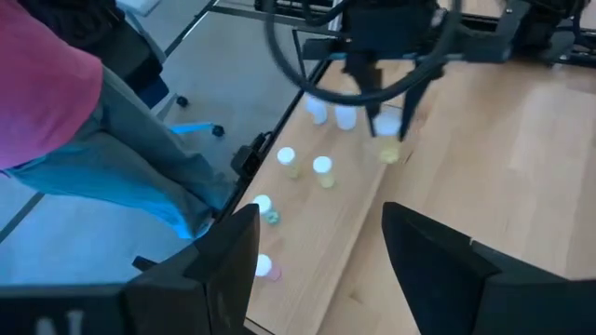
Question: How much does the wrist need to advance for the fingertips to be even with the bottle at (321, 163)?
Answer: Still 308 millimetres.

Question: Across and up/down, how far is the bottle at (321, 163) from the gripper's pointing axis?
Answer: Go 25 millimetres to the right and 92 millimetres down.

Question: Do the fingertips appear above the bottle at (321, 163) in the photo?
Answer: No.

